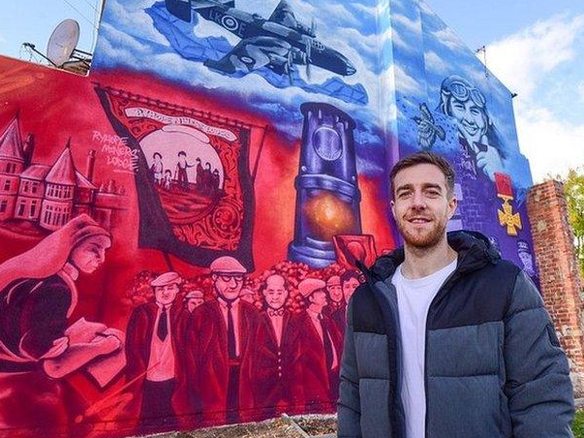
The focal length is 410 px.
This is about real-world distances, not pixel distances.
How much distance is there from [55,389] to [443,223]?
5.33 meters

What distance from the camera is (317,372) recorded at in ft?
23.4

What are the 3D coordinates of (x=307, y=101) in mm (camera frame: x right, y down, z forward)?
(310, -2392, 8332)

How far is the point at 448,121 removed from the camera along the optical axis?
10.4 m

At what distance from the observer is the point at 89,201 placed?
5.88 metres

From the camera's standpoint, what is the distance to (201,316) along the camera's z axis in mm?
6321

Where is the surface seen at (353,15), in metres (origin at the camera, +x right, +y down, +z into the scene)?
(1.44, -4.76, 9.58)

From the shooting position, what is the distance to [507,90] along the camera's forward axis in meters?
12.6

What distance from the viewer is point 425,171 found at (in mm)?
2096

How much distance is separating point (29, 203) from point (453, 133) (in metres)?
9.25

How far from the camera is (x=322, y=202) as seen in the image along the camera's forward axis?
7980 millimetres

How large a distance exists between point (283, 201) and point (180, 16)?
3.78 m

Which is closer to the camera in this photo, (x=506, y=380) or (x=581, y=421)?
(x=506, y=380)

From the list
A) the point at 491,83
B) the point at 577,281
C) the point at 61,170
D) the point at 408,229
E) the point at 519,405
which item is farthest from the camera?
the point at 491,83

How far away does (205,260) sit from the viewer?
6.54 meters

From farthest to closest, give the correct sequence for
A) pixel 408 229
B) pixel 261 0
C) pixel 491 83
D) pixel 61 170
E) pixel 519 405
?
pixel 491 83
pixel 261 0
pixel 61 170
pixel 408 229
pixel 519 405

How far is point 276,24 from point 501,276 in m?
7.88

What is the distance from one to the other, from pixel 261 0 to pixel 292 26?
80cm

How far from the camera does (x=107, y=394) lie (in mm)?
5447

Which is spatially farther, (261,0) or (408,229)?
(261,0)

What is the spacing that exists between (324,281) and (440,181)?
224 inches

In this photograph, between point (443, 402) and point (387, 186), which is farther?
point (387, 186)

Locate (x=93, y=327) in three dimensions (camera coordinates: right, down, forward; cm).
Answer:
(-268, 146, 551)
